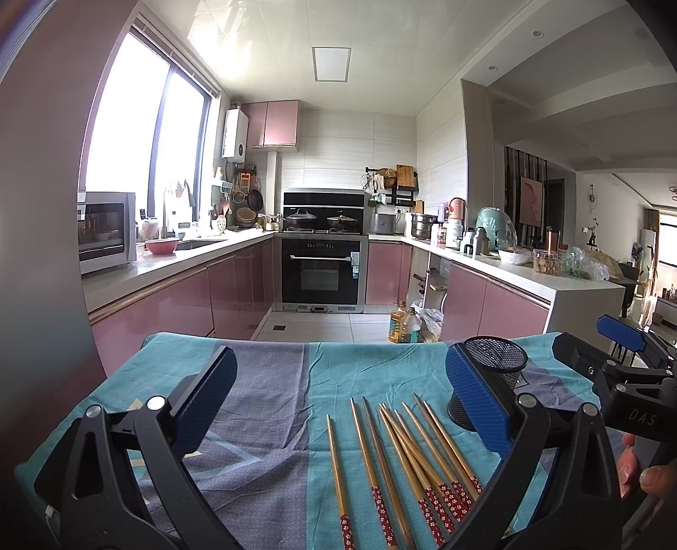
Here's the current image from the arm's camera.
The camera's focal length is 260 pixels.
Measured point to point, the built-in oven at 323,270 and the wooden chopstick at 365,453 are 2.28 m apart.
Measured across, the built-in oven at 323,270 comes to 0.82 m.
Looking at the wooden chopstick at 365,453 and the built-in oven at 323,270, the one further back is the built-in oven.
